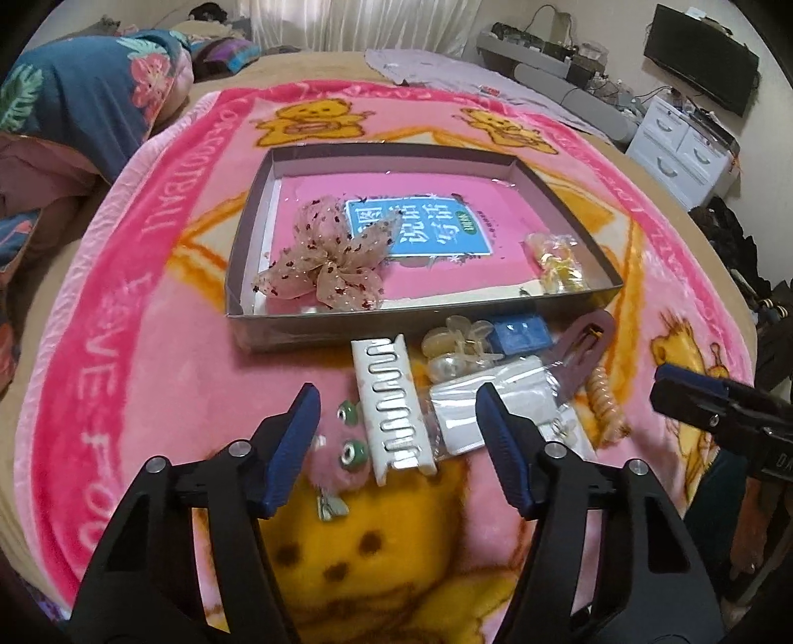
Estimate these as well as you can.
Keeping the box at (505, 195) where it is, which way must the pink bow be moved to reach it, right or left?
right
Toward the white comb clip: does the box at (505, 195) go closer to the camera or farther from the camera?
closer
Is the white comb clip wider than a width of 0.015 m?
yep
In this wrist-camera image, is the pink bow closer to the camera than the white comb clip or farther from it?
farther
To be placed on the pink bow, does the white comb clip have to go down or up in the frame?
up
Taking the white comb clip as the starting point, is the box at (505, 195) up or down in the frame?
up
